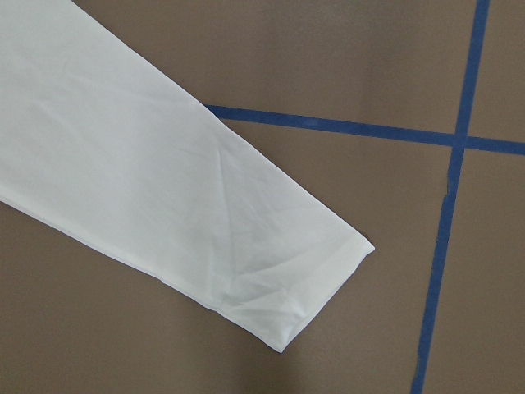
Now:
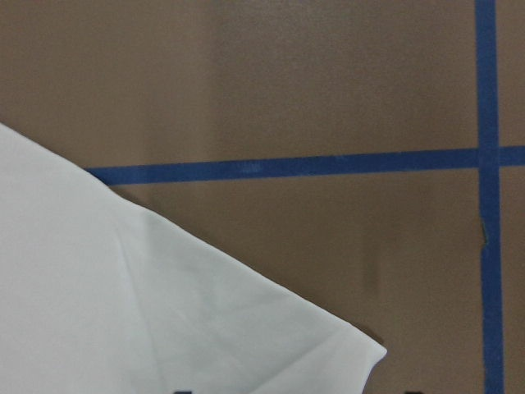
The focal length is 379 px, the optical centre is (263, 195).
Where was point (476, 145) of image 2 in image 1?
[453, 132]
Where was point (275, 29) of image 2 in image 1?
[343, 37]
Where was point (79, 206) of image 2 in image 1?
[198, 128]
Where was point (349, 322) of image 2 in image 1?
[354, 228]
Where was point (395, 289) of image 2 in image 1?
[387, 212]
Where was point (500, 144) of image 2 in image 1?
[468, 134]
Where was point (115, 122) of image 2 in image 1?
[230, 78]
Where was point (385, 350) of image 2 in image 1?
[373, 248]
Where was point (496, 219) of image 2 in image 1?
[456, 180]
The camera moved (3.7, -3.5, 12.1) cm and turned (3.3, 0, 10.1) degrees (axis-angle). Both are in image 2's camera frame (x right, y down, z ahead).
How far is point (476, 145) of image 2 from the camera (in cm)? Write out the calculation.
In image 1: (453, 132)
Lens distortion: small
With the camera's turn undone = (453, 132) rotated by (-3.3, 0, -10.1) degrees = (439, 122)
Parallax in x = 439 - 476 = -37 px
Pixels from centre = 439 - 263 = 176 px
Depth = (focal length * move right - pixels from centre * move ahead) / parallax = (379 * 3.7 - 176 * 12.1) / (-37) = (1402.3 - 2129.6) / (-37) = -727.3 / (-37) = 19.7 cm
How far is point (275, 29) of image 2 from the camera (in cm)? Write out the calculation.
In image 1: (343, 37)
Lens distortion: small
With the camera's turn undone = (343, 37) rotated by (-3.3, 0, -10.1) degrees = (315, 51)
Parallax in x = 315 - 275 = 40 px
Pixels from centre = 315 - 263 = 52 px
Depth = (focal length * move right - pixels from centre * move ahead) / parallax = (379 * 3.7 - 52 * 12.1) / 40 = (1402.3 - 629.2) / 40 = 773.1 / 40 = 19.3 cm
